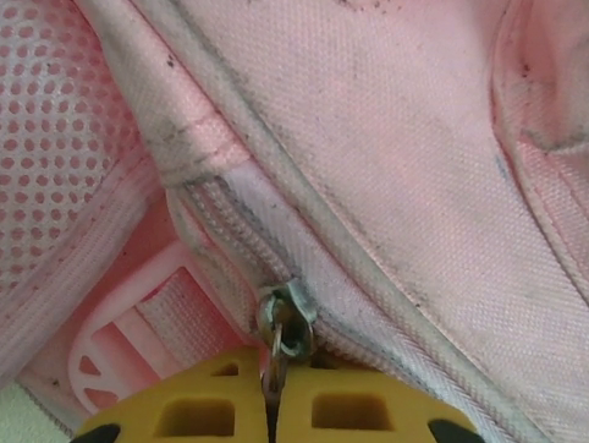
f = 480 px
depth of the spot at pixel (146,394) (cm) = 7.2
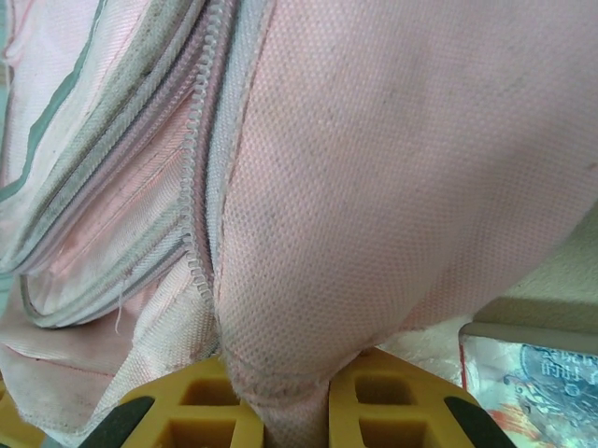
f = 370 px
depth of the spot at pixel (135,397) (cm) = 6.4
